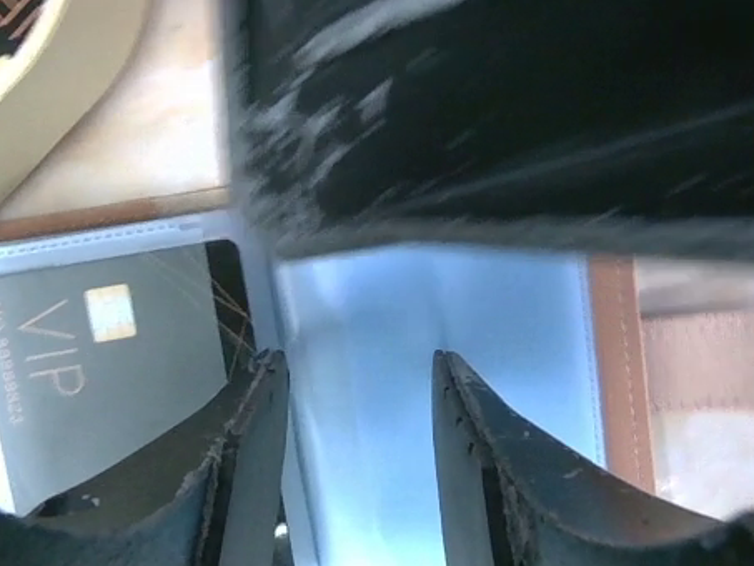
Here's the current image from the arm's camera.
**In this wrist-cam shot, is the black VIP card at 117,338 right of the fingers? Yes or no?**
No.

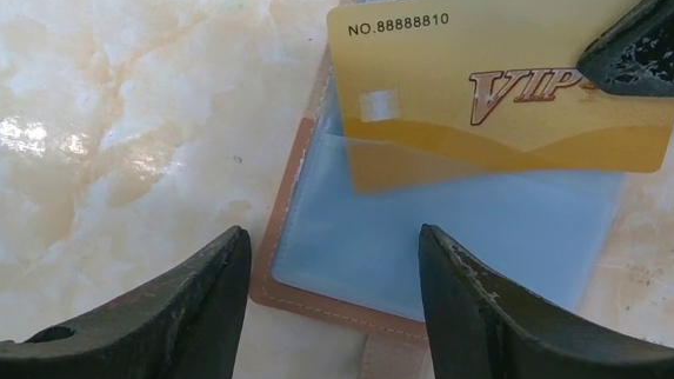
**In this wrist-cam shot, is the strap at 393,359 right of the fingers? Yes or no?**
Yes.

